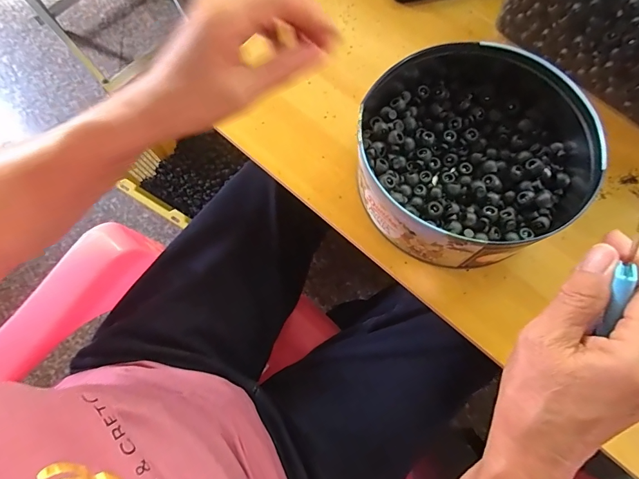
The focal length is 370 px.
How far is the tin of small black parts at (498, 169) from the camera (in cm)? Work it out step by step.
Edges: (357, 155), (607, 155)
Actual span ≈ 22.9 cm
Apparent span = 607 - 357 = 250 px
Depth = focal length × actual span / apparent span = 370 × 22.9 / 250 = 33.9 cm
